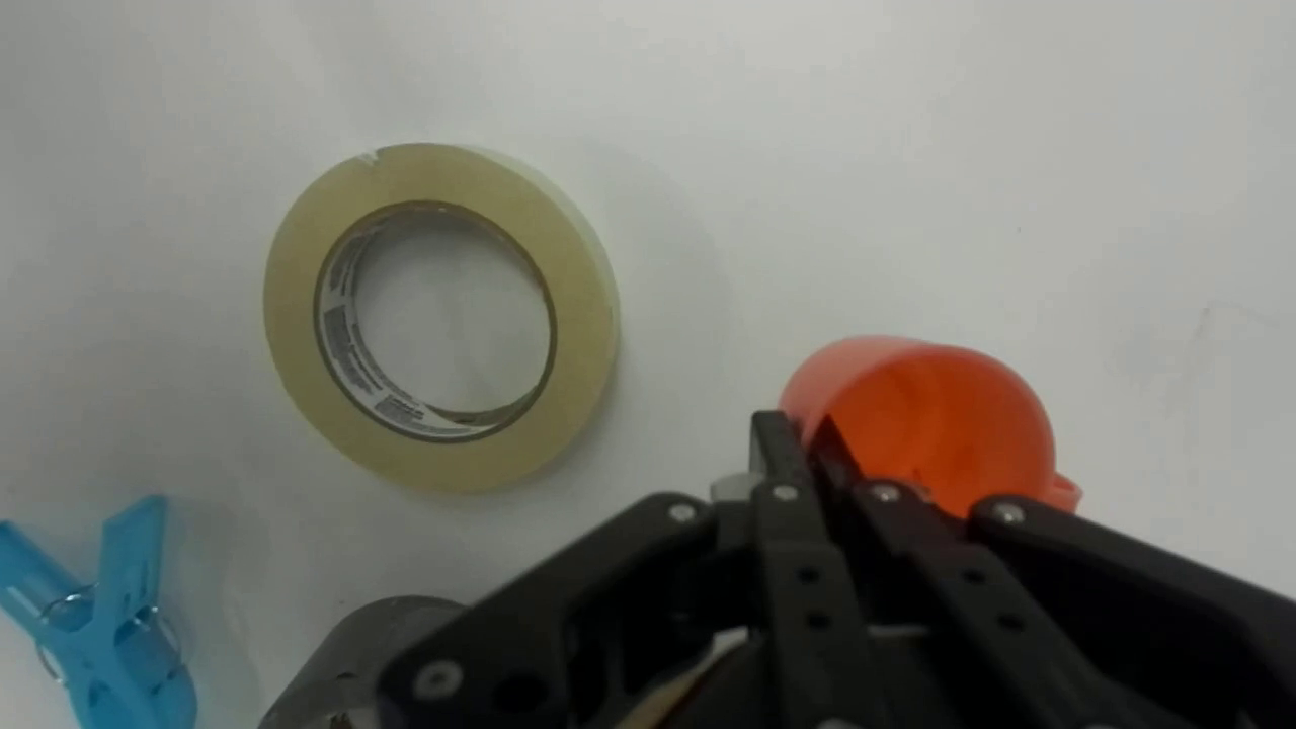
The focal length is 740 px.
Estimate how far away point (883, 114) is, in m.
0.240
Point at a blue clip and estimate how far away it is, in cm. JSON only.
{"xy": [128, 648], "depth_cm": 29.9}
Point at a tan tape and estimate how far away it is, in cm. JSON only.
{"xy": [582, 334], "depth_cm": 24.5}
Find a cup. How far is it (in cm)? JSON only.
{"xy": [942, 416], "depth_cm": 20.0}
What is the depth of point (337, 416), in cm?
26.0
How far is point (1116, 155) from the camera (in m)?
0.239
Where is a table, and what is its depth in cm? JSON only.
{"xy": [1114, 151], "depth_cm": 23.9}
